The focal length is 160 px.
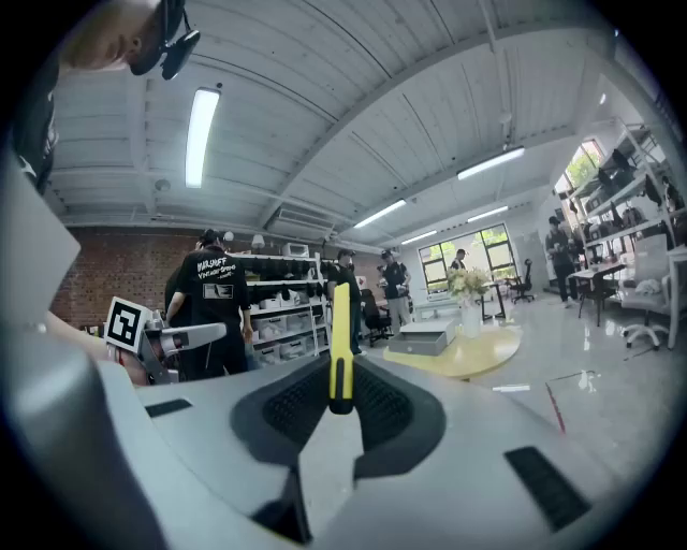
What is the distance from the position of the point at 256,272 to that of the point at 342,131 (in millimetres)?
2323

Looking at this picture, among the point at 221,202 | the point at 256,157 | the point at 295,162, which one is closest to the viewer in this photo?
the point at 256,157

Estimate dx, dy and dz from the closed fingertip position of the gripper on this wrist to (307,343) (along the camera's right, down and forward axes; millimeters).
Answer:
(-702, 1183, 2668)

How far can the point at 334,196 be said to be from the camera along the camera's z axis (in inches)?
119.80

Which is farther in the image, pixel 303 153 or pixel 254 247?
pixel 254 247

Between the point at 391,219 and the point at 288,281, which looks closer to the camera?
the point at 288,281

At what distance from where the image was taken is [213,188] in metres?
2.03

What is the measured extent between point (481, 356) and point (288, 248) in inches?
120.84

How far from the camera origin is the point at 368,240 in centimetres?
571.1

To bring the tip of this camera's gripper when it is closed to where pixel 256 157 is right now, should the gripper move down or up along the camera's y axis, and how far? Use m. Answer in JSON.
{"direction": "up", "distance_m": 1.688}

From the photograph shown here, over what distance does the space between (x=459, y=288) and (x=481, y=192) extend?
14.983ft

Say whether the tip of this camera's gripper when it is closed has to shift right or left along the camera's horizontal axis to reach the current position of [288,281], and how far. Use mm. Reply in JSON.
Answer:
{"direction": "left", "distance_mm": 1024}

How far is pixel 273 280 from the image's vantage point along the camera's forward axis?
8.737ft

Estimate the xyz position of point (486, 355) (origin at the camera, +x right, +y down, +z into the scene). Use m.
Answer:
(0.508, 0.288, 0.439)

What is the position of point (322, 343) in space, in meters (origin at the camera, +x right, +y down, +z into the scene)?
(-0.476, 1.351, 3.060)

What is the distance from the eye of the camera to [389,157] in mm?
2192

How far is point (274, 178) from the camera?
227.2cm

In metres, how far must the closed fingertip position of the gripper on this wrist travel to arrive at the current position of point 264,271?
2.76

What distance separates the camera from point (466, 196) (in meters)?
3.41

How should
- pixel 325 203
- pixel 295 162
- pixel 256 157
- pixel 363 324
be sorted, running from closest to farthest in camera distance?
pixel 256 157 < pixel 295 162 < pixel 325 203 < pixel 363 324

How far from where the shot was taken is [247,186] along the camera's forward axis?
2194 millimetres

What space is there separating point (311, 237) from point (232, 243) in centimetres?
187.6

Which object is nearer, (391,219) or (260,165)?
(260,165)

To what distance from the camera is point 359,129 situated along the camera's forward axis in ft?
5.44

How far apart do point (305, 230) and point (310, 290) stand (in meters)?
1.43

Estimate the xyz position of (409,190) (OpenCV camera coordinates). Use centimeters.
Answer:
(131.0, -176.4, 300.6)

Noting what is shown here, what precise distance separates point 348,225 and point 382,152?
7.218ft
